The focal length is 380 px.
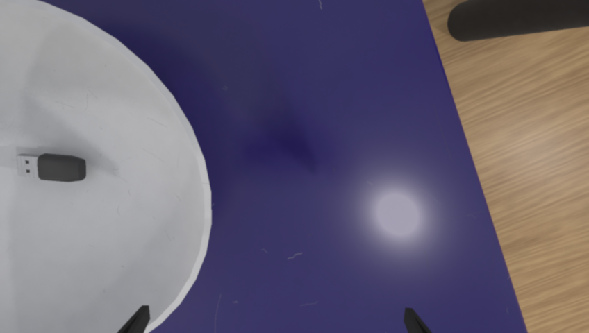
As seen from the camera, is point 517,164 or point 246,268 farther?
point 517,164

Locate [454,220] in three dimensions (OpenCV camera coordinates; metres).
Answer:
(0.095, 0.032, 0.227)

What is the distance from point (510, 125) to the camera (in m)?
0.97

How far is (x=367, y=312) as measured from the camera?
0.795 ft

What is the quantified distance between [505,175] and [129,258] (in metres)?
1.02

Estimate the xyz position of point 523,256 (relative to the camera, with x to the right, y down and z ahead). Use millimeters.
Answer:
(634, 249, 1063)

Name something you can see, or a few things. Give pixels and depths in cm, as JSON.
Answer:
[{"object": "plug", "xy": [51, 167], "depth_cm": 20.0}, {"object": "bowl", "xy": [123, 194], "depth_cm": 21.4}]

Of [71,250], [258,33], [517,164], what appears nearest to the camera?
[258,33]

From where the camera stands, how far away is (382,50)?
7.93 inches

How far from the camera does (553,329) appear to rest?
1.13 meters

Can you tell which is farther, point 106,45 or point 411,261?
point 411,261

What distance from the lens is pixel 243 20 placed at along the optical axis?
0.20 metres

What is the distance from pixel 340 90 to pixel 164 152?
99mm

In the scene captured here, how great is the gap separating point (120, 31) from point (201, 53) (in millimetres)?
42

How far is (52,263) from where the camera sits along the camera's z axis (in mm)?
216

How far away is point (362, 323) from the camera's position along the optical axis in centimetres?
24.4

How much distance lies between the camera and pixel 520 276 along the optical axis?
1.08 m

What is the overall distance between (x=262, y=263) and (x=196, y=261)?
0.07 meters
